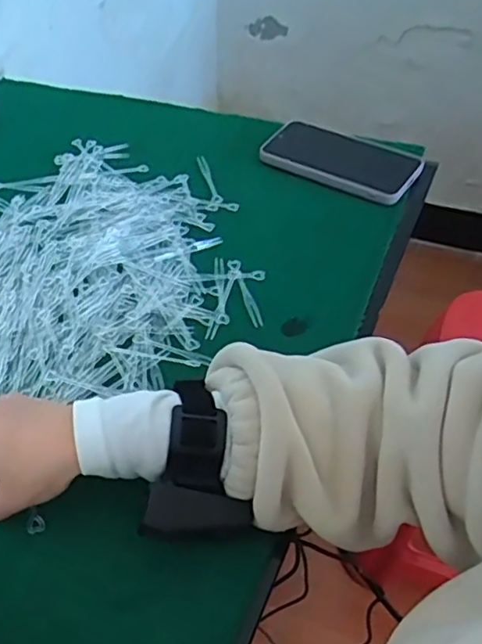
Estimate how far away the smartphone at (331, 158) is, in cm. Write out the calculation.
Edges: (267, 139), (412, 185)
True size across the view ≈ 15.9 cm
Size in the image = √((412 - 267)² + (185 - 139)²) = 152 px
Focal length ≈ 610 px
Distance = focal length × true size / size in the image = 610 × 15.9 / 152 = 63.8 cm
